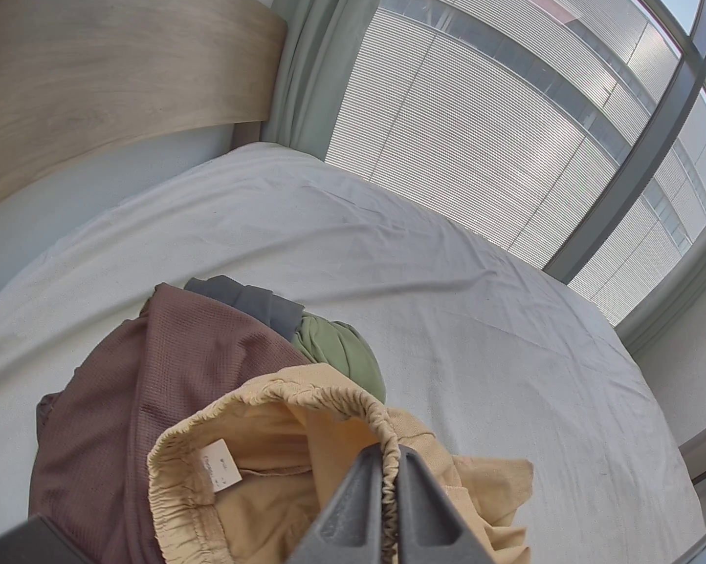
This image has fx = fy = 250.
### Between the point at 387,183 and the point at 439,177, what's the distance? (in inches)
As the crow flies, the point at 387,183 to the point at 439,177 is 9.3 in.

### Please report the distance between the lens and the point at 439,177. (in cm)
The depth of the point at 439,177 is 106.8 cm.

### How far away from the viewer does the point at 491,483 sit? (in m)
The distance between the lens and the point at 491,483 is 0.135 m.

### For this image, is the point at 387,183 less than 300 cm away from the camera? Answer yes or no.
yes

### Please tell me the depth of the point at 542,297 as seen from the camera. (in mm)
In this image, the depth of the point at 542,297 is roughly 748 mm.

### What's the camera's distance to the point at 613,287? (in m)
The point at 613,287 appears at a camera distance of 1.062 m.

